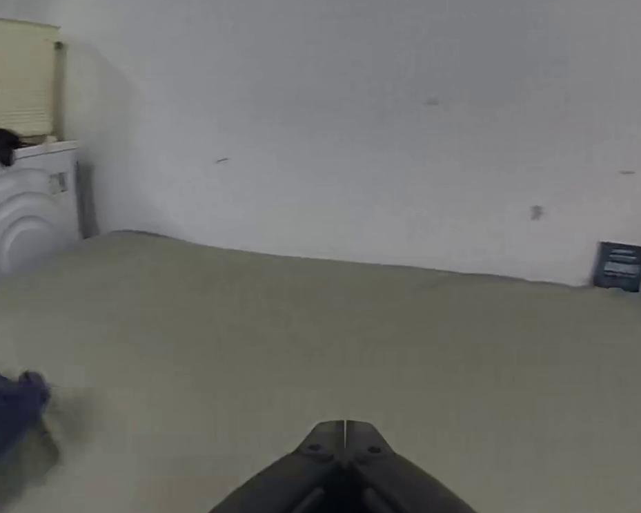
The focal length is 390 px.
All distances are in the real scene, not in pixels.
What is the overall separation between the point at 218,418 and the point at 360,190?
0.806m

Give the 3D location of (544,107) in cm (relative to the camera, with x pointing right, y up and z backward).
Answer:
(61.1, 41.4, -91.1)

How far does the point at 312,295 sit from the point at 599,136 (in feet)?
2.967

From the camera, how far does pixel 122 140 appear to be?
52.37 inches

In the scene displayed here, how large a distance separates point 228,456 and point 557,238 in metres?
1.030

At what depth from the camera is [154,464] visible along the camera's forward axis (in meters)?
0.394

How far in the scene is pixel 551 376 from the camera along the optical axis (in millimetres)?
555

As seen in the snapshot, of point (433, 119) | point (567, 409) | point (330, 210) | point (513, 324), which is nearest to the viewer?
point (567, 409)

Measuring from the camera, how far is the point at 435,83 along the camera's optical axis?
3.223ft

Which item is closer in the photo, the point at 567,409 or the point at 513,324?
the point at 567,409

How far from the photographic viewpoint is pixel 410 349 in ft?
2.162

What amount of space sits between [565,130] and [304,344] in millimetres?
898

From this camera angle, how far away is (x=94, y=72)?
128.6 cm

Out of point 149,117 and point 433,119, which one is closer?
point 433,119

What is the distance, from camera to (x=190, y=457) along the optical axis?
0.411 metres

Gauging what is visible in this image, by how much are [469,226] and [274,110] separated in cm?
67.7

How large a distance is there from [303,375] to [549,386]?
1.290 ft

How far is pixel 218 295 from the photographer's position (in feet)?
2.824

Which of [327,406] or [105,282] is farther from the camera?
[105,282]

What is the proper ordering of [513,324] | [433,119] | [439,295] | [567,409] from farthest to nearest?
1. [433,119]
2. [439,295]
3. [513,324]
4. [567,409]

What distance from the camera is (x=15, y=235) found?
3.435ft

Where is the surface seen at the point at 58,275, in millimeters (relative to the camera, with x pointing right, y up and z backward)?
(-714, -52, -922)

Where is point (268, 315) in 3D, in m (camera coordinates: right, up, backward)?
(-0.104, -0.118, -0.775)
